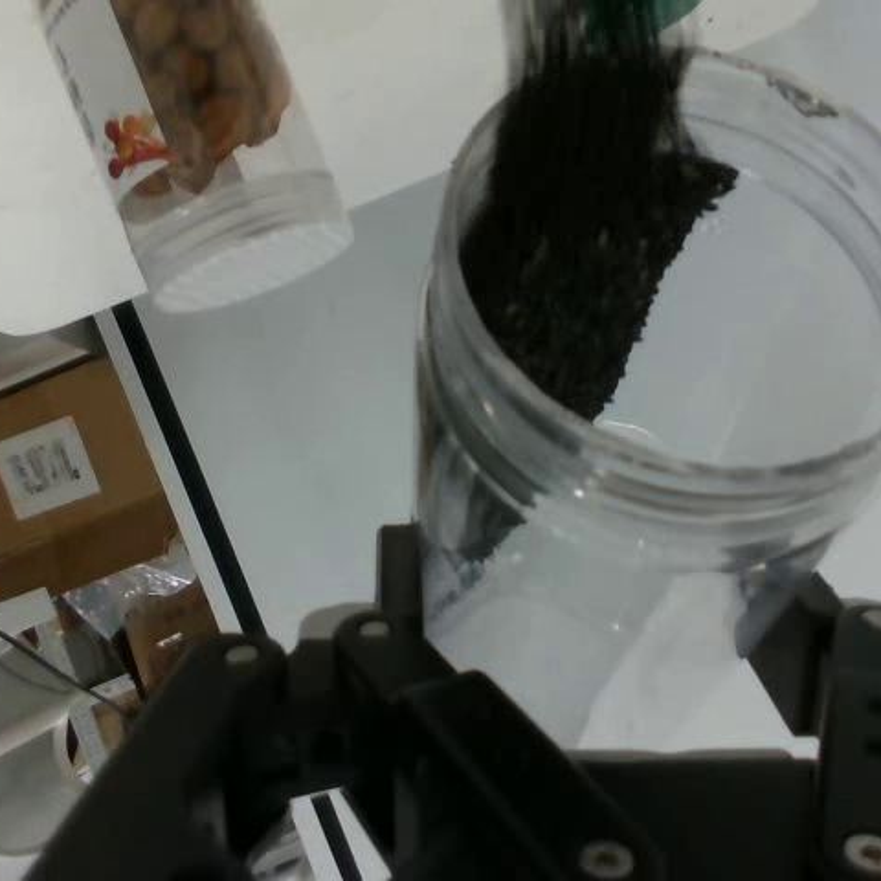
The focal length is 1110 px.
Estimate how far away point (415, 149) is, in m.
0.708
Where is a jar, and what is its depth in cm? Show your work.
Position in the image: (178, 83)
Opposite edges: (100, 166), (293, 88)
Span in the image = √((293 - 100)² + (166 - 88)²) = 208 px
Physical span ≈ 6.1 cm
Distance = focal length · physical span / span in the image = 1110 · 6.1 / 208 = 32.6 cm
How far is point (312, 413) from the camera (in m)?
1.095
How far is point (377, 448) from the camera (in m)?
1.085
